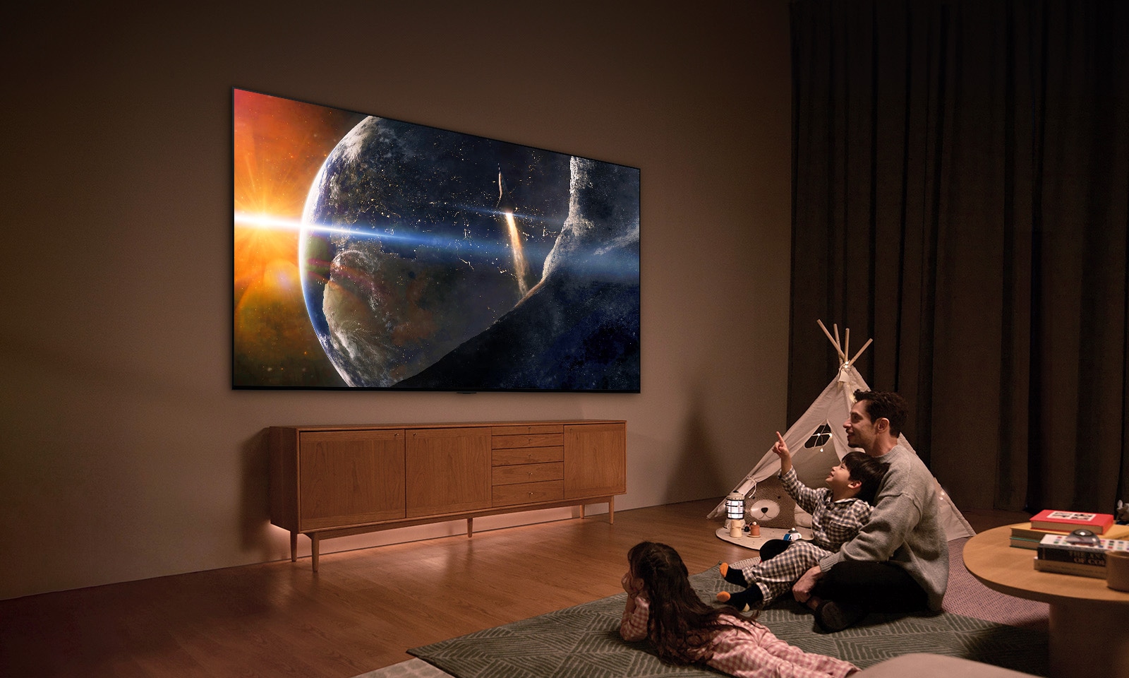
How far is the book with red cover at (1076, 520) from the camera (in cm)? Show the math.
Opposite edges: (1031, 517), (1112, 525)
Physical size ≈ 25.0 cm
Size in the image = √((1112 - 1031)² + (525 - 517)²) = 81 px
Focal length ≈ 790 px
Depth = focal length · physical size / size in the image = 790 · 25.0 / 81 = 243.8 cm
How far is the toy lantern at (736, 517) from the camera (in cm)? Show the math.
Opposite edges: (734, 491), (734, 537)
Physical size ≈ 24.4 cm
Size in the image = 537 - 491 = 46 px
Depth = focal length · physical size / size in the image = 790 · 24.4 / 46 = 419.0 cm
